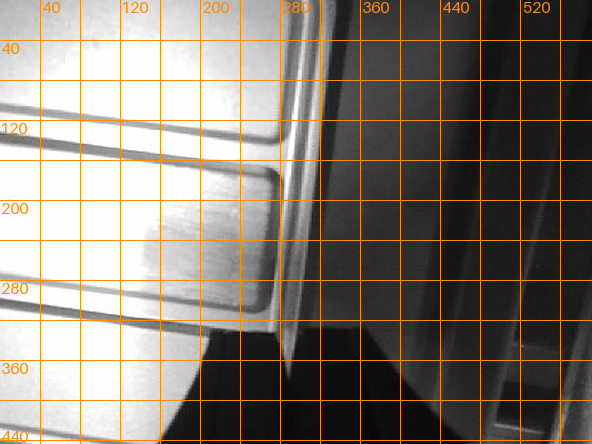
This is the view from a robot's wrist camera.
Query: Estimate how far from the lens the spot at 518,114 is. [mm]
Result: 145 mm.
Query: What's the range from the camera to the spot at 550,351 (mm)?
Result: 168 mm.
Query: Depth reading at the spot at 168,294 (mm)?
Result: 162 mm.
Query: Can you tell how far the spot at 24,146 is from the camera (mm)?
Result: 155 mm.
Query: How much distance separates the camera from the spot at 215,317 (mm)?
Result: 163 mm.
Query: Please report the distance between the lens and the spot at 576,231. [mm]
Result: 161 mm.
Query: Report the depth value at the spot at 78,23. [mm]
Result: 147 mm.
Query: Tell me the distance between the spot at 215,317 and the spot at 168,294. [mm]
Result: 14 mm.
